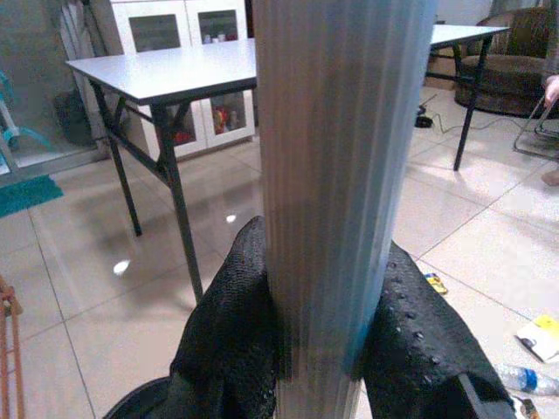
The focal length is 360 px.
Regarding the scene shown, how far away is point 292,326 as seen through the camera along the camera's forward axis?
0.066 meters

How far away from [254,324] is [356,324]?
18 mm

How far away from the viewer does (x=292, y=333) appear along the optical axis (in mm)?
68

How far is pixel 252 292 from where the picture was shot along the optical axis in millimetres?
64

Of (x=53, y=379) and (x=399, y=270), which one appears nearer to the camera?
(x=399, y=270)

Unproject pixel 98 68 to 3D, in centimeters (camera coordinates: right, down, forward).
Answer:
(-52.6, -40.9, 101.0)

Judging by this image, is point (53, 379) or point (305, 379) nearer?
point (305, 379)

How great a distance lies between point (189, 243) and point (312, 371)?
0.914m

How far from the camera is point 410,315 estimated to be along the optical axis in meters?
0.062

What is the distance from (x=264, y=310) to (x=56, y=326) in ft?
4.226

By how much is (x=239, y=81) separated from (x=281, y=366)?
0.841 meters

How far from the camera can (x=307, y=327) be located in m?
0.064

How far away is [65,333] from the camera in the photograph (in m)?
1.070

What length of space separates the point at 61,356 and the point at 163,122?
2.428 ft

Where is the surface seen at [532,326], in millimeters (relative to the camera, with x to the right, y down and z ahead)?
(707, 327, 988)

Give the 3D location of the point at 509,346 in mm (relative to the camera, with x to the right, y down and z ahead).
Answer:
(638, 381, 980)

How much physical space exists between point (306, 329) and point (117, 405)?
0.712 m

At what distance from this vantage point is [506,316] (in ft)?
3.506

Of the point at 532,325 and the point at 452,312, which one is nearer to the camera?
the point at 452,312

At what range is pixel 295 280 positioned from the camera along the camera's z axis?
2.39 inches

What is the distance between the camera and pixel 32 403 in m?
0.893
